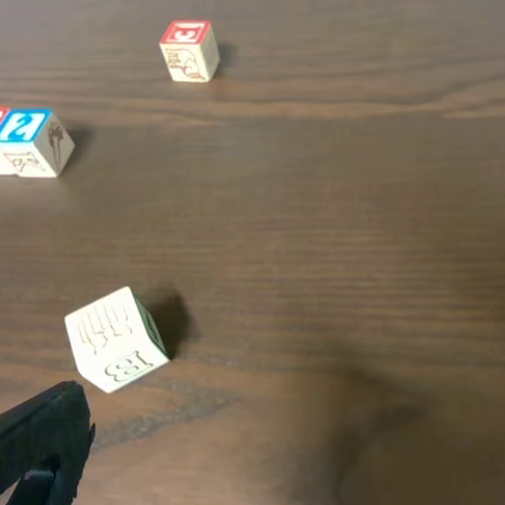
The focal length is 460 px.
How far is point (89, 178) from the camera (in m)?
0.287
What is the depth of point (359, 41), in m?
0.344
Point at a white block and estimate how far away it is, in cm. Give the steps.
Location: (190, 49)
Edge pixels: (162, 51), (218, 51)
Span in pixels = 218 - 162 = 56 px
Physical span ≈ 3.9 cm
Depth = focal length · physical span / span in pixels = 460 · 3.9 / 56 = 32.0 cm
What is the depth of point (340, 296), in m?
0.224
